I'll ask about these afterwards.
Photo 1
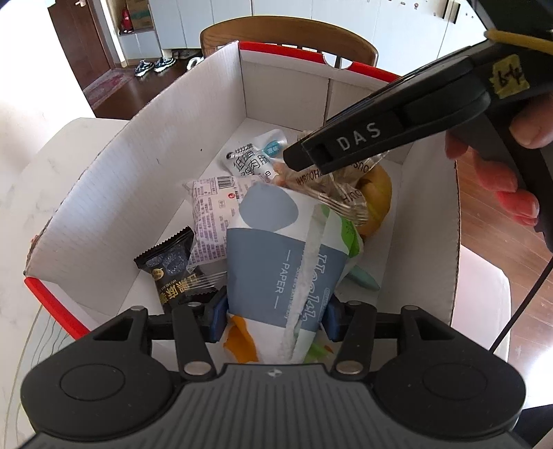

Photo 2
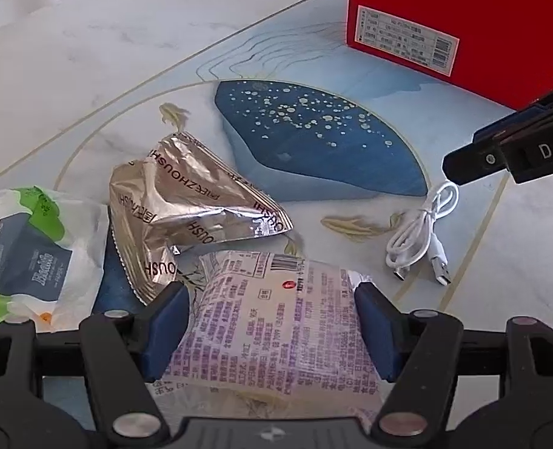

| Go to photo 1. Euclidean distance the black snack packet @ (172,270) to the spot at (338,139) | 0.133 meters |
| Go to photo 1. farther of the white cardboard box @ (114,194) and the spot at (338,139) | the white cardboard box @ (114,194) |
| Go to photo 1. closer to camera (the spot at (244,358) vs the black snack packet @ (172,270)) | the spot at (244,358) |
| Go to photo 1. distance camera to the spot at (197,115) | 0.211 meters |
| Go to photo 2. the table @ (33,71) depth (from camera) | 0.386 meters |
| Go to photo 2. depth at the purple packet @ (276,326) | 0.133 meters |
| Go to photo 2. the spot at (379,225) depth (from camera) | 0.260 meters |
